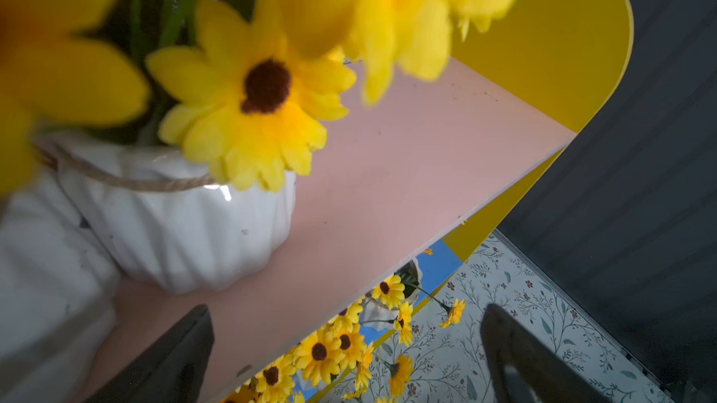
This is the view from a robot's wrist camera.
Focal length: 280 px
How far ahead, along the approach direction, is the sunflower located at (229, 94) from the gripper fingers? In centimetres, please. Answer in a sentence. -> The remaining forward travel before the fingers are even with the sunflower located at (229, 94) is 2.5cm.
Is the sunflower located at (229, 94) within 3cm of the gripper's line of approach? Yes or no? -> No.
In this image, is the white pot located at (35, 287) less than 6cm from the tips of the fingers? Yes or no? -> No.
